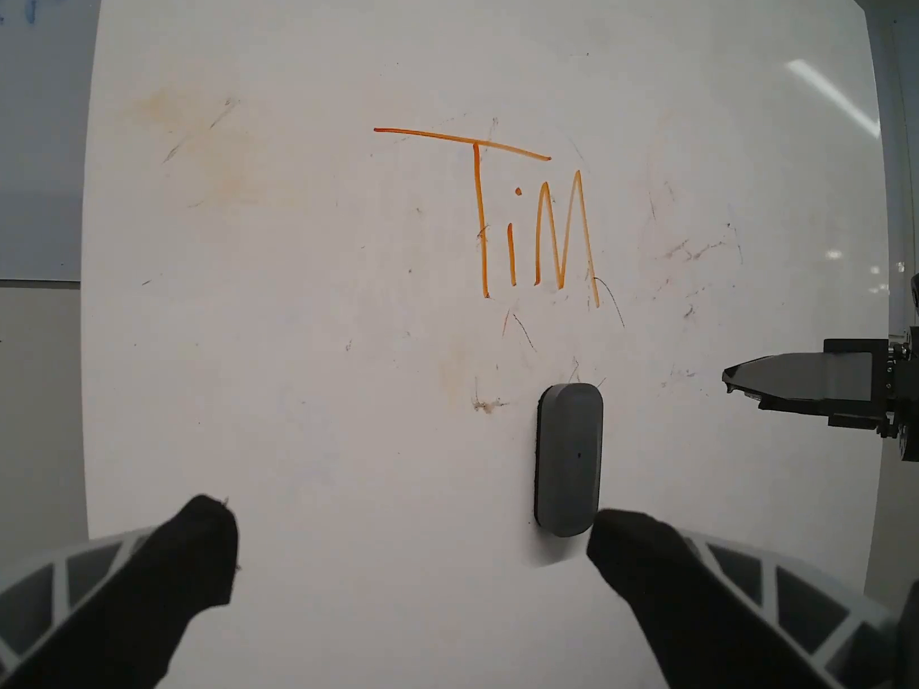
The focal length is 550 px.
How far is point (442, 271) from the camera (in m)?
0.391
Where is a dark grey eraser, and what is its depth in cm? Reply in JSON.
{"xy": [568, 422], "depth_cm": 43.1}
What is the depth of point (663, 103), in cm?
50.9
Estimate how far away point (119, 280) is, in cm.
28.3
